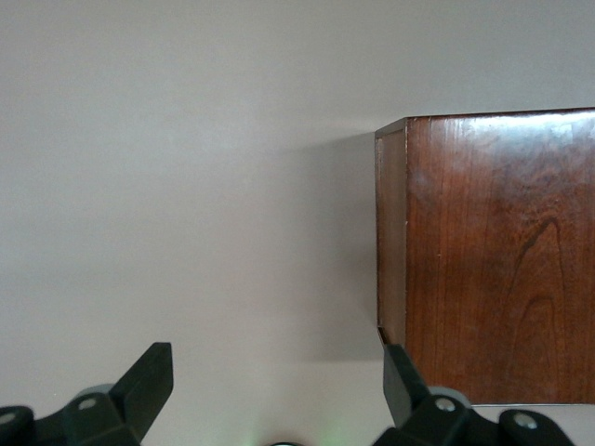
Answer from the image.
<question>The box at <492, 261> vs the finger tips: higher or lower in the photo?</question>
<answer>Higher</answer>
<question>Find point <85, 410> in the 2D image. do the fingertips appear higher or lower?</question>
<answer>Higher</answer>
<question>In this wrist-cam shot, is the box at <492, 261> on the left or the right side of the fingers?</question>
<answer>Right</answer>
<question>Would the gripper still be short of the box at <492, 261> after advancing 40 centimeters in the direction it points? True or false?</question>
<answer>False</answer>
